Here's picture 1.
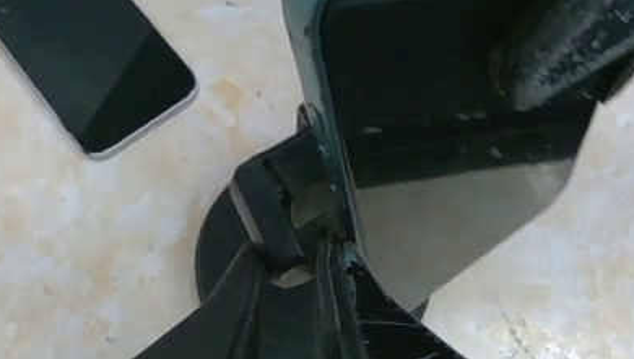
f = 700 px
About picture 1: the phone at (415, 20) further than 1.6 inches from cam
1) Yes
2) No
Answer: 1)
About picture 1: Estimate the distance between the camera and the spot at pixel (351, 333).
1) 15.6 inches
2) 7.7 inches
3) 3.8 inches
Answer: 3)
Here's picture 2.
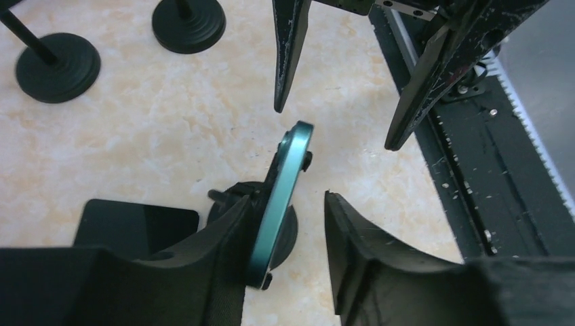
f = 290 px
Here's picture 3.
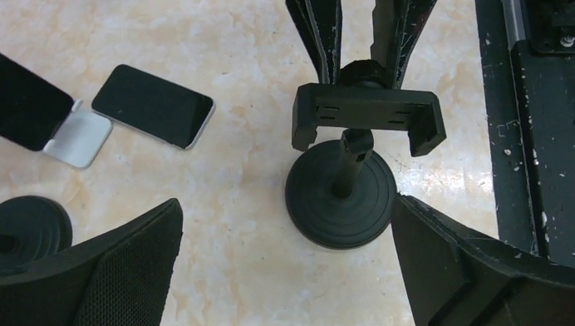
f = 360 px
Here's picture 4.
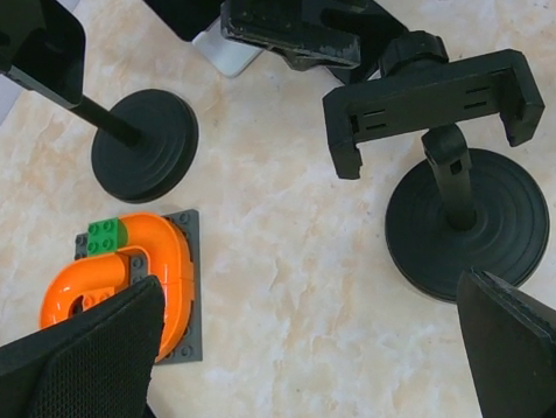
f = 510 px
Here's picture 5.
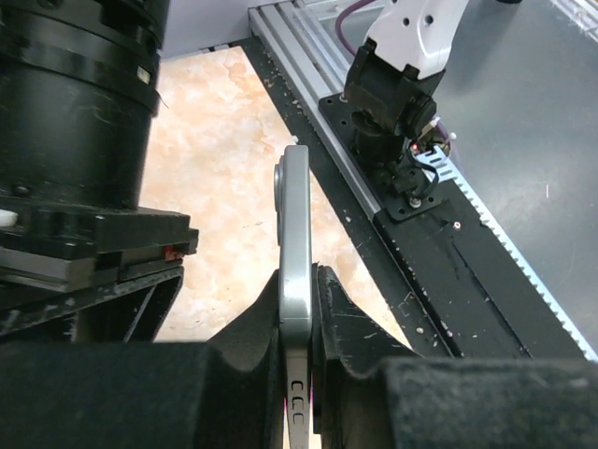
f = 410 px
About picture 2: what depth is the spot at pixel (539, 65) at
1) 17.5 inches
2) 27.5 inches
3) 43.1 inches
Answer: 1)
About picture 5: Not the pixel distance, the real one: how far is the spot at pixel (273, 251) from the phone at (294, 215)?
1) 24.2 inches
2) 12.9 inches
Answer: 2)
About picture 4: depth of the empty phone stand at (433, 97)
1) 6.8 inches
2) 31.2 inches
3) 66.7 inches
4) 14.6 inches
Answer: 1)
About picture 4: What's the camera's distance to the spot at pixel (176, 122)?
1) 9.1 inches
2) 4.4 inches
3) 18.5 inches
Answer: 3)
